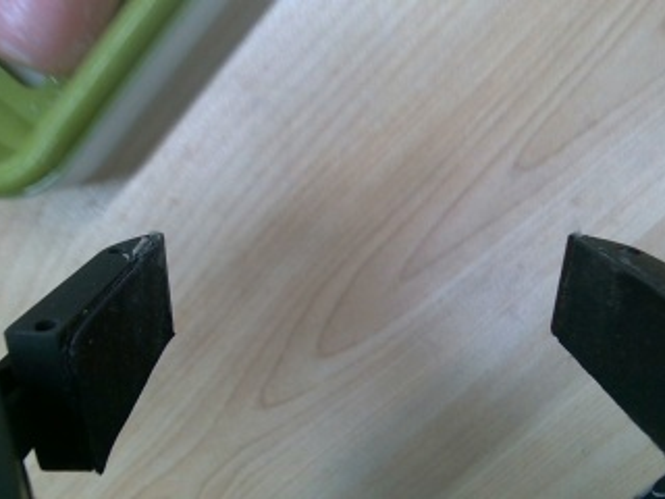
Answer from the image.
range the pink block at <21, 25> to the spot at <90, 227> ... 3 in
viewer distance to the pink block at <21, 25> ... 4 in
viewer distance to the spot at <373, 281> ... 6 in
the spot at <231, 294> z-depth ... 6 in
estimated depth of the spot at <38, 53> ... 4 in
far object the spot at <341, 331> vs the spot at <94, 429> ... the spot at <341, 331>
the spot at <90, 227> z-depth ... 6 in
